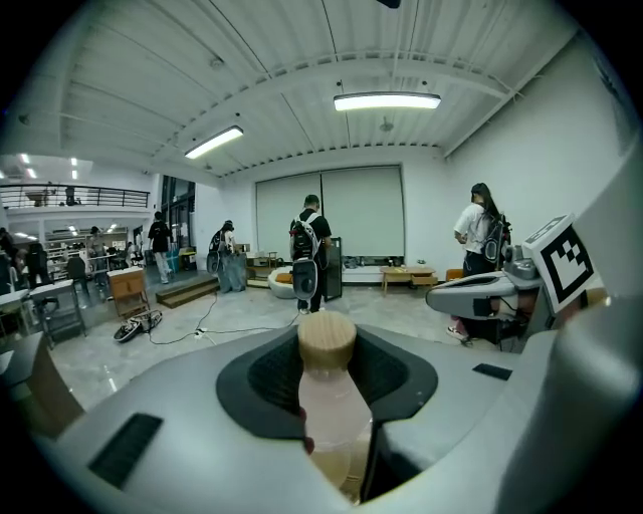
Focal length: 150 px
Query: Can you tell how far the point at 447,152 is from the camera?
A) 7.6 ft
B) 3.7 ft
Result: A)
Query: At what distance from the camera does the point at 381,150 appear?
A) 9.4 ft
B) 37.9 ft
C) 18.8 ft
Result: A)
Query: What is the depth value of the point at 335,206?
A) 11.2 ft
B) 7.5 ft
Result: A)
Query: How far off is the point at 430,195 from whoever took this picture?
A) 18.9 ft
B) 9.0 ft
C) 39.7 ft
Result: B)
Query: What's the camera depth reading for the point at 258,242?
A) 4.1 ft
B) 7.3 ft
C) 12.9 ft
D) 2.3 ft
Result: C)
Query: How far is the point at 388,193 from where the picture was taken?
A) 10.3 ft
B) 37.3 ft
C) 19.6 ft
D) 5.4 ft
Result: A)
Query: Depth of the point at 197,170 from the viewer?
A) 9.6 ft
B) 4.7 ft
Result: A)
